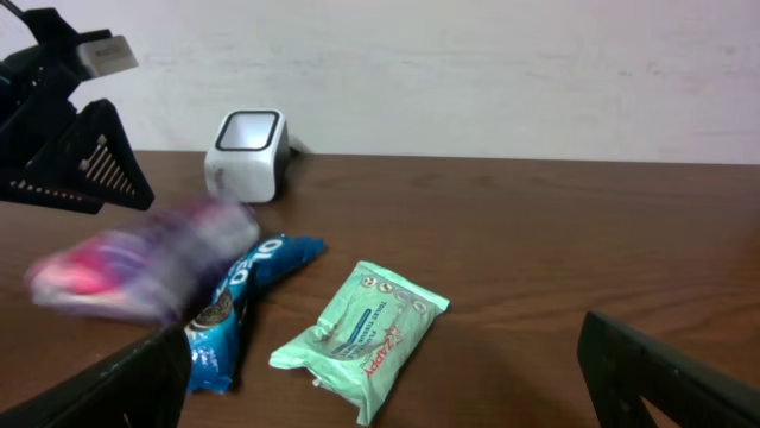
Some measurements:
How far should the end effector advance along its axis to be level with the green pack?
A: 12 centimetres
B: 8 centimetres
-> A
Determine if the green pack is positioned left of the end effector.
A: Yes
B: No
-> A
